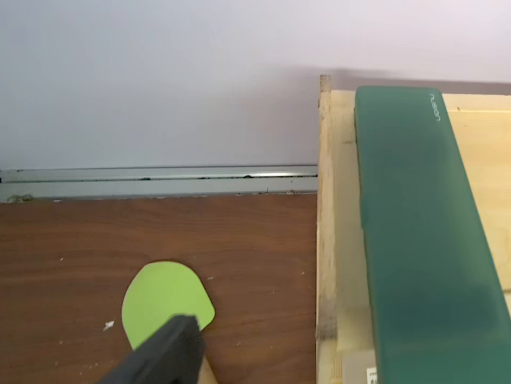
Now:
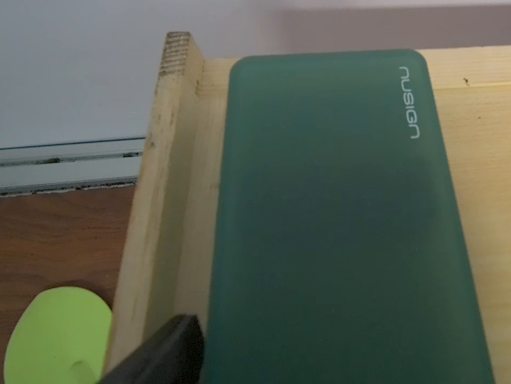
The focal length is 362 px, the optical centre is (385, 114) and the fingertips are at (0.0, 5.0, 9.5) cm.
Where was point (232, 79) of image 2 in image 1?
[357, 94]
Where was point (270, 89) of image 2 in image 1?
[374, 98]
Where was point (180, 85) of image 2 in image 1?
[330, 97]
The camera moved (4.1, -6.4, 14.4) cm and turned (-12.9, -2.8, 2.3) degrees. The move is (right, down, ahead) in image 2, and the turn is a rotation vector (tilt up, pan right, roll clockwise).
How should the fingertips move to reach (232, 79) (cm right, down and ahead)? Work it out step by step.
Match in image 1: (357, 94)
Lens distortion: small
Corrected for the turn = (357, 94) rotated by (12.9, 2.8, -2.3) degrees = (372, 11)
Disparity in x = 372 - 232 = 140 px
Pixels from centre = 372 - 385 = -13 px
Depth = (focal length * move right - pixels from centre * move ahead) / disparity = (362 * 4.1 - (-13) * 14.4) / 140 = (1484.2 - (-187.2)) / 140 = 1671.4 / 140 = 11.9 cm
Right of the camera = (x - centre x) * depth / focal length = (232 - 385) * 11.9 / 362 = -5.0 cm
Down from the camera = (y - centre y) * depth / focal length = (79 - 114) * 11.9 / 362 = -1.2 cm
Offset = (right, down, depth) - fingertips = (-5.0, -1.2, 11.9) - (0.0, 5.0, 9.5) = (-5.0, -6.2, 2.4) cm
Would closing now pinch that exact spot? no
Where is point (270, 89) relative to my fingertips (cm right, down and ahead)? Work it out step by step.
Match in image 1: (374, 98)
Lens distortion: small
Corrected for the turn = (374, 98) rotated by (12.9, 2.8, -2.3) degrees = (389, 14)
Disparity in x = 389 - 270 = 119 px
Pixels from centre = 389 - 385 = 4 px
Depth = (focal length * move right - pixels from centre * move ahead) / disparity = (362 * 4.1 - 4 * 14.4) / 119 = (1484.2 - 57.6) / 119 = 1426.6 / 119 = 12.0 cm
Right of the camera = (x - centre x) * depth / focal length = (270 - 385) * 12.0 / 362 = -3.8 cm
Down from the camera = (y - centre y) * depth / focal length = (89 - 114) * 12.0 / 362 = -0.8 cm
Offset = (right, down, depth) - fingertips = (-3.8, -0.8, 12.0) - (0.0, 5.0, 9.5) = (-3.8, -5.8, 2.5) cm
Would closing now pinch that exact spot? no
